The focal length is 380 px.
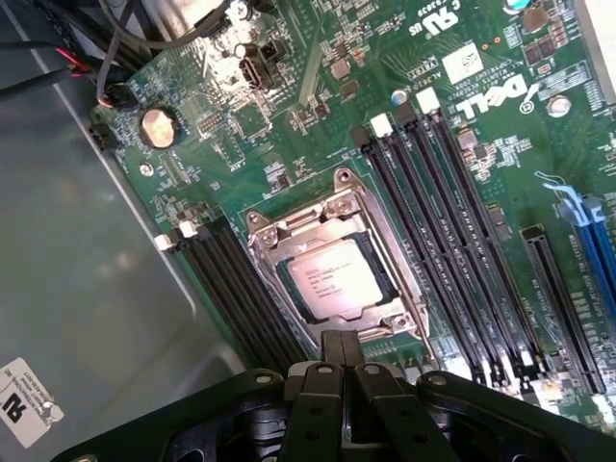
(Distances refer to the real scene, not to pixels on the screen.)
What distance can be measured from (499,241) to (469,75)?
0.075 metres

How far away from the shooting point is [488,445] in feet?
0.288

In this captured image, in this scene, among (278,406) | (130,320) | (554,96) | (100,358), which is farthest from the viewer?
(130,320)

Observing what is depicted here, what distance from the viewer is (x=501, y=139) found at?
16.0cm

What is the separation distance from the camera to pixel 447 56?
0.154 metres

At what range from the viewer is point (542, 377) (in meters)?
0.180

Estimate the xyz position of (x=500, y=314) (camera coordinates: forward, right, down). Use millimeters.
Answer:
(183, 94, 38)

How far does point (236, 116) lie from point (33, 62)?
0.115 metres

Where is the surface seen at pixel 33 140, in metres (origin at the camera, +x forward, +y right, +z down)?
(0.183, -0.134, -0.047)

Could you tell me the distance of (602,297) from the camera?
171mm

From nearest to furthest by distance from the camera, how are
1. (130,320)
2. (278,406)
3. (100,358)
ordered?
(278,406), (100,358), (130,320)

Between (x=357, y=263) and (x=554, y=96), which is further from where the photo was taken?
(x=357, y=263)

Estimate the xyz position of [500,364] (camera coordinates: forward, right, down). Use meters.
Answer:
(0.194, 0.100, 0.067)

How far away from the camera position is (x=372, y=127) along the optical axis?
160 millimetres

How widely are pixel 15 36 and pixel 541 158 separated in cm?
26.3

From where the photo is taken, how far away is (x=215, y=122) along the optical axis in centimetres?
19.4

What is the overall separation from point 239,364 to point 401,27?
21.5cm

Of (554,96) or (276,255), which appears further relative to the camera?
(276,255)

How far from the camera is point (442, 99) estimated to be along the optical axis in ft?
0.527

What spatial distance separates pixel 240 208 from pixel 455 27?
0.433 feet

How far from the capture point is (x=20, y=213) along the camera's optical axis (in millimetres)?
166

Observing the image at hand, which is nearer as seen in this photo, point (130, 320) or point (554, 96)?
point (554, 96)

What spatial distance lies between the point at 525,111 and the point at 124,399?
8.62 inches
